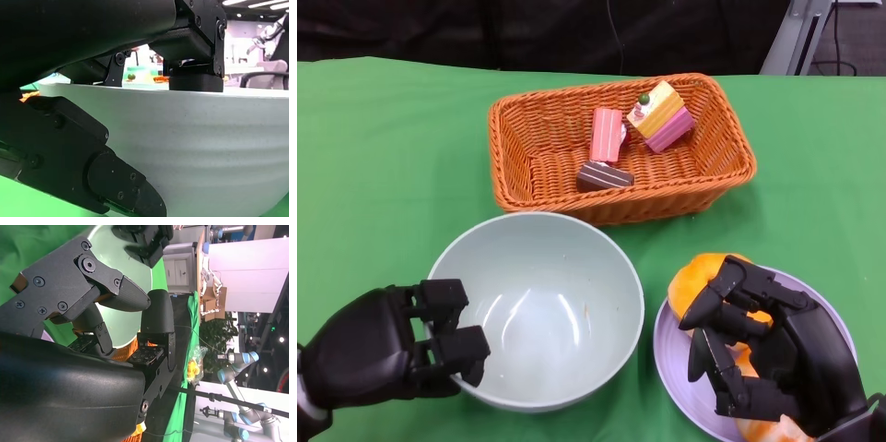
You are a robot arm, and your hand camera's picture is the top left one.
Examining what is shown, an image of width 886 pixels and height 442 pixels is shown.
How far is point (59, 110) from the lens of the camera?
0.335ft

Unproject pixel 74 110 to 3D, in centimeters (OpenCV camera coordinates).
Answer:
(-2.5, 0.1, 10.9)

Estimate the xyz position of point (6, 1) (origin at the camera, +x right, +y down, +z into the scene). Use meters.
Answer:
(-0.032, -0.025, 0.072)

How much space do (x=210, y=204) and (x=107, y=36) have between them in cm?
10.7

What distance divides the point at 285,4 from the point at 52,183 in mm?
7256

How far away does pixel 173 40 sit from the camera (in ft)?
0.458

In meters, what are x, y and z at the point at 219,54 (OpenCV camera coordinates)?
(0.042, -0.031, 0.161)

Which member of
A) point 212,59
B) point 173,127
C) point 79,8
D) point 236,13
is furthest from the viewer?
point 236,13

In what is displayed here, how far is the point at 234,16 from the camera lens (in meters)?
6.565

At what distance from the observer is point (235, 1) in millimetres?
6429

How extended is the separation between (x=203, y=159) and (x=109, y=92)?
2.18 inches

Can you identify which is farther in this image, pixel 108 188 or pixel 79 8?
pixel 108 188

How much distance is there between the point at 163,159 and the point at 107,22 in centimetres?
7.8

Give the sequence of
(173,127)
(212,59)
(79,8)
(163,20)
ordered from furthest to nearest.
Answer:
(212,59), (173,127), (163,20), (79,8)

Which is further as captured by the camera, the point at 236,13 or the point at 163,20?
the point at 236,13

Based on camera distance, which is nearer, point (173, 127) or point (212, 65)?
point (173, 127)

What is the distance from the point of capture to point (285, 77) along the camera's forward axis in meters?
1.889

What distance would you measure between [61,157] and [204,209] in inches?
3.43

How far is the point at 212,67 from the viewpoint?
0.162 metres

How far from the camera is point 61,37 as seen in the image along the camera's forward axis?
79 mm

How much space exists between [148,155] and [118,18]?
2.96 inches

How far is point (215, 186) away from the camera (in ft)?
0.480

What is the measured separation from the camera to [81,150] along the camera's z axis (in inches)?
4.18
